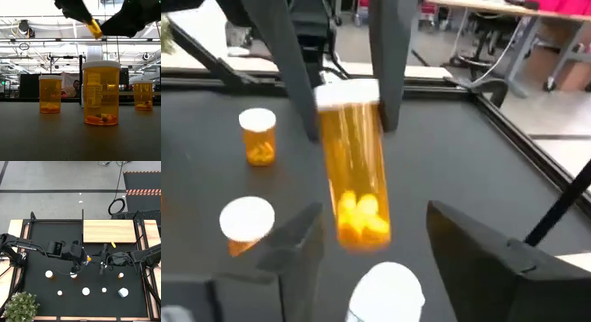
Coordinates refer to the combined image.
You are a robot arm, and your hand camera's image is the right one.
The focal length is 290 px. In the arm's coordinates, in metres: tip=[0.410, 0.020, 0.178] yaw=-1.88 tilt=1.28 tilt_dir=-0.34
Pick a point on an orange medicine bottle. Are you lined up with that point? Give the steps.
Orange medicine bottle: pixel (356, 179)
Spot straight below the gripper: (374, 218)
Offset right in the picture ~ -0.008 m
Offset up in the picture ~ 0.010 m
Picture right, in the arm's axes = (cos(yaw), sin(yaw)) = (cos(-1.88), sin(-1.88)) = (-0.304, -0.953)
Picture up, in the arm's axes = (-sin(yaw), cos(yaw)) = (0.953, -0.304)
Move = offset right * picture right + offset up * picture up = -0.008 * (-0.304, -0.953) + 0.010 * (0.953, -0.304) = (0.012, 0.005) m
New position = tip + move = (0.410, 0.020) + (0.012, 0.005) = (0.422, 0.025) m
Distance to move = sqrt(0.012**2 + 0.005**2) = 0.013 m
Lined up (within 0.02 m)? 0.013 < 0.02, so yes
